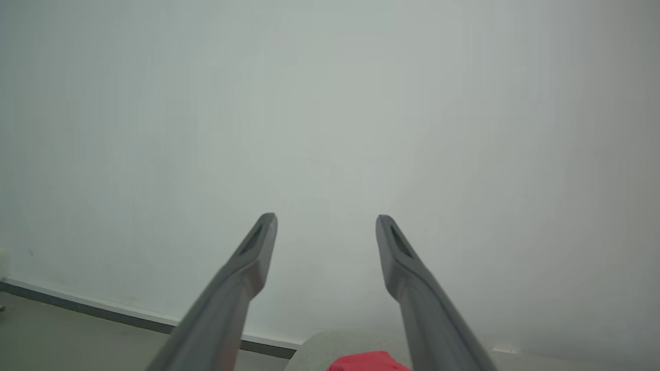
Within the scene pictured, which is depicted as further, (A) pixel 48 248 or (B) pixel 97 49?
(A) pixel 48 248

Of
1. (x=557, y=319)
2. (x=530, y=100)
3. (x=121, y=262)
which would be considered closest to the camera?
(x=530, y=100)

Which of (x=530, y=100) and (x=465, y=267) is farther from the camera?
(x=465, y=267)

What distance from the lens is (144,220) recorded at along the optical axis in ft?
2.309

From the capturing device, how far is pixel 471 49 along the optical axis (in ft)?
1.644

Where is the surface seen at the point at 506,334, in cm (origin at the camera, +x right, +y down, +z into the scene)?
(48.2, 34.5, 65.0)

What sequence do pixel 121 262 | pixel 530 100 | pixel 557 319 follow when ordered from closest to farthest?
pixel 530 100
pixel 557 319
pixel 121 262

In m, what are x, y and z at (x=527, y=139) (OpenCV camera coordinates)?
(0.435, -0.144, 0.528)

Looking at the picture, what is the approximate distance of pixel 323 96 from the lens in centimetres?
56.4

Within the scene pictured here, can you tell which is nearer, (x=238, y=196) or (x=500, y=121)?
(x=500, y=121)

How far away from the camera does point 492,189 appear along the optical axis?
0.564 m

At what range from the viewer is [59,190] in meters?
0.718

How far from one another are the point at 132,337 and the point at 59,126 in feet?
2.173

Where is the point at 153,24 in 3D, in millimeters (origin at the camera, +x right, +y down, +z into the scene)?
(-404, -424, 565)

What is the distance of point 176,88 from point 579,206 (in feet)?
3.239

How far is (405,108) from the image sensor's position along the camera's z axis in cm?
54.8

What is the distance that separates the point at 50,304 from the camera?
82.2 centimetres

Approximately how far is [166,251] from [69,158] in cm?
37.9

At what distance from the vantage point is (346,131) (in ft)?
1.893

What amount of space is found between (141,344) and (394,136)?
3.135ft

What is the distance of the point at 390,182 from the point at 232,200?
15.87 inches

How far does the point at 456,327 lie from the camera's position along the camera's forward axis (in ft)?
0.197

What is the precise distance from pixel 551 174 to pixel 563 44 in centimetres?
26.6
